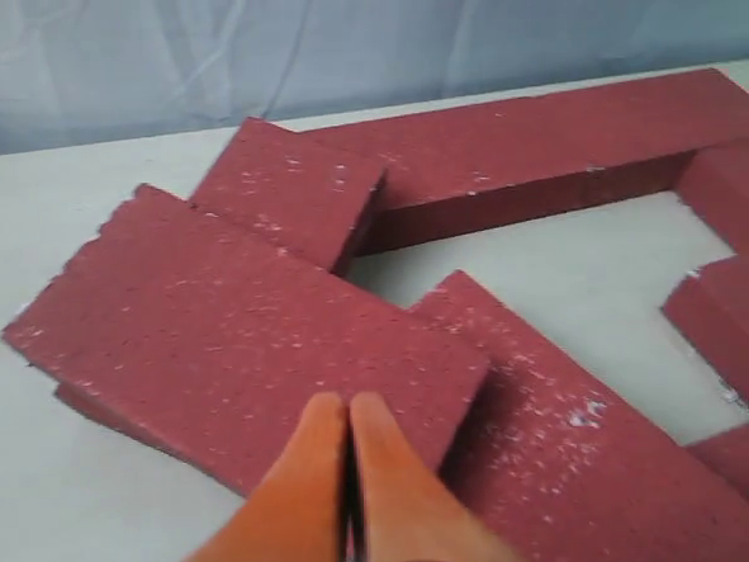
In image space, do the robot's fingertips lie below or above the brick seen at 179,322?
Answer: below
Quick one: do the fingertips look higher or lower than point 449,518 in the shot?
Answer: higher
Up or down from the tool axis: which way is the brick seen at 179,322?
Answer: down
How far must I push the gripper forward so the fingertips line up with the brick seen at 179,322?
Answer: 21.0 cm
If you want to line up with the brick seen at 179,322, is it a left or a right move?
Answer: left
